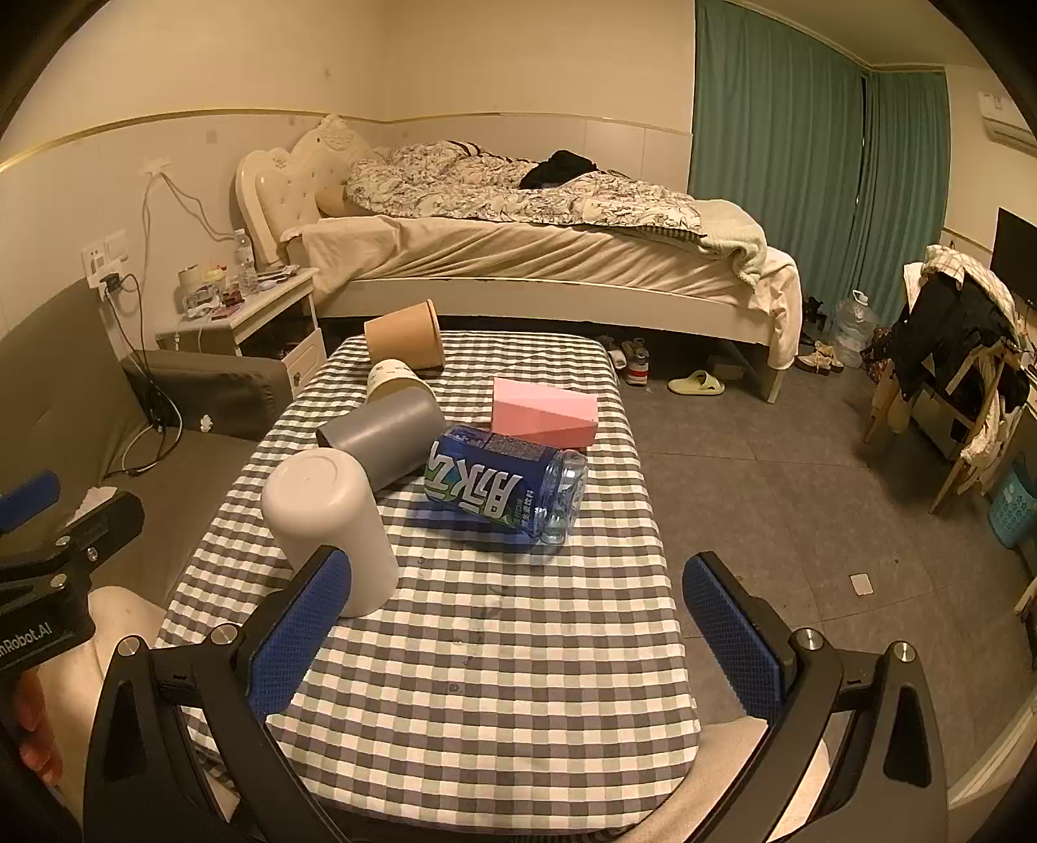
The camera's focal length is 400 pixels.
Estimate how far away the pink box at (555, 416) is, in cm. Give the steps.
Physical size ≈ 9.5 cm
Edges: (493, 404), (597, 425)
Size in the image = √((597 − 493)² + (425 − 404)²) = 106 px
Distance = focal length × physical size ÷ size in the image = 400 × 9.5 ÷ 106 = 35.8 cm
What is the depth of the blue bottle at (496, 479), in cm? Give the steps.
Physical size ≈ 11.3 cm
Edges: (427, 460), (579, 502)
Size in the image = √((579 − 427)² + (502 − 460)²) = 158 px
Distance = focal length × physical size ÷ size in the image = 400 × 11.3 ÷ 158 = 28.6 cm
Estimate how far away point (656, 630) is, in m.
0.24
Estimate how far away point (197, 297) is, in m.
0.83
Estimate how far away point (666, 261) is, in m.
1.18
